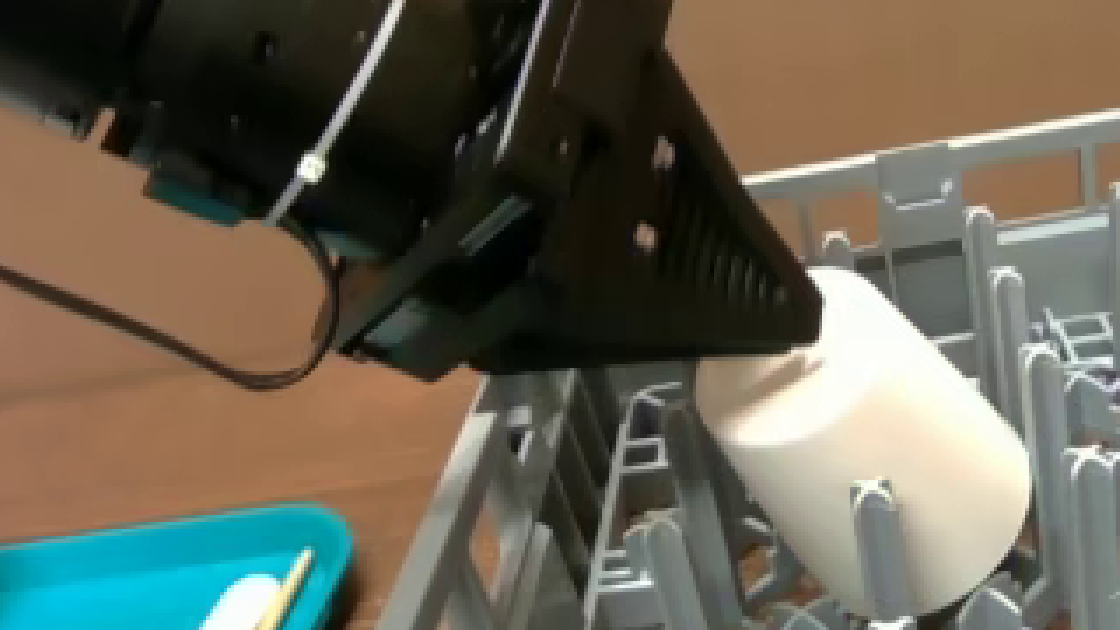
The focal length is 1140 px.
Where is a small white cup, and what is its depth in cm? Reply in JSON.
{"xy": [852, 411], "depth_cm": 28.6}
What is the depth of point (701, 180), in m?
0.252
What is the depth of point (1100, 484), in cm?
27.6
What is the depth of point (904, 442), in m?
0.294
